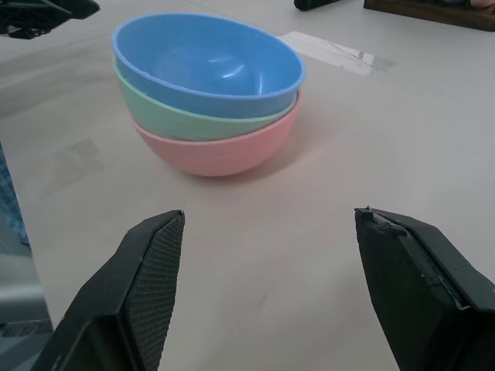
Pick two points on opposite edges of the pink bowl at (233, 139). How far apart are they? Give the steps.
True size ~ 9.5 cm
Edges: (156, 153), (290, 129)
Size in the image = sqrt((290 - 156)**2 + (153 - 129)**2) = 136 px
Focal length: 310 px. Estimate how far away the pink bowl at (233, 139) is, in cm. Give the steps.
Distance from the camera = focal length * true size / size in the image = 310 * 9.5 / 136 = 21.7 cm
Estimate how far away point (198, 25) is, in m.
0.251
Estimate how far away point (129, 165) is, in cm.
27.0
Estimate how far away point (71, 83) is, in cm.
38.5
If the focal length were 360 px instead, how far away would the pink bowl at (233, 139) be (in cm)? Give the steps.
Distance from the camera = focal length * true size / size in the image = 360 * 9.5 / 136 = 25.1 cm
